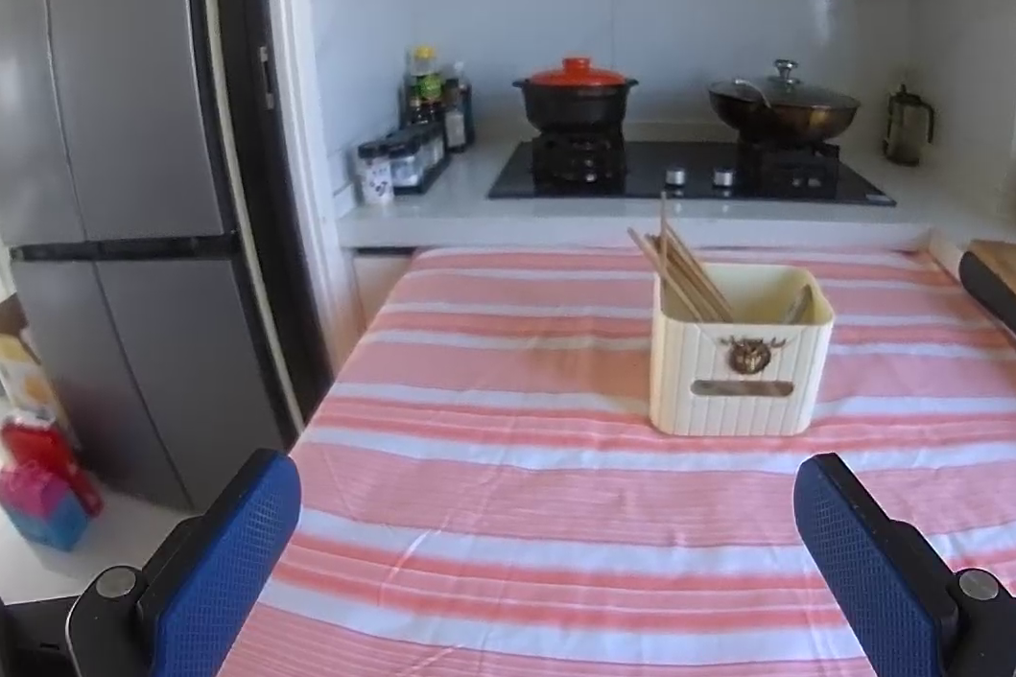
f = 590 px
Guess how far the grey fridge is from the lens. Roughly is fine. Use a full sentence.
Seen from the camera, the grey fridge lies at a depth of 0.85 m.

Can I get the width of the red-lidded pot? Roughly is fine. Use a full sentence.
The red-lidded pot measures 0.21 m across.

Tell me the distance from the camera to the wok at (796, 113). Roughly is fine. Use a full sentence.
The wok at (796, 113) sits 0.98 m from the camera.

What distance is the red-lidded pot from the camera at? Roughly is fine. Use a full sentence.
The depth of the red-lidded pot is 1.07 m.

